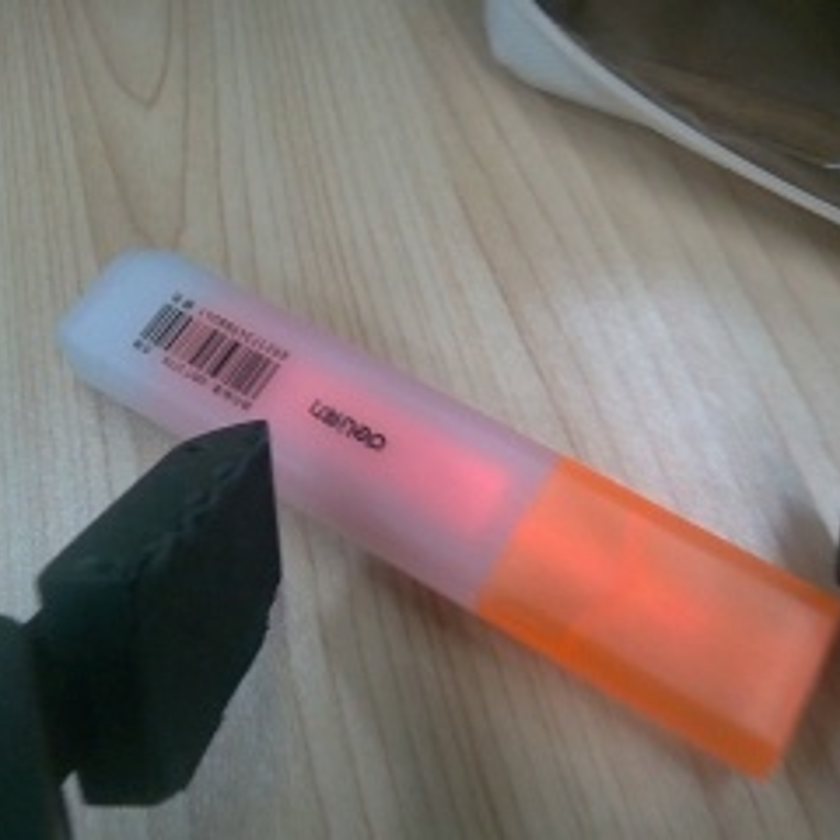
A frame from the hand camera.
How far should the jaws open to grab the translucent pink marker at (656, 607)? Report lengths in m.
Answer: Just about 0.023 m.
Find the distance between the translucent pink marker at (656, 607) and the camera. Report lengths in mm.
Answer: It's about 93 mm away.
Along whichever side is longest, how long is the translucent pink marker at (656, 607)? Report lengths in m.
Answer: Looks like 0.118 m.
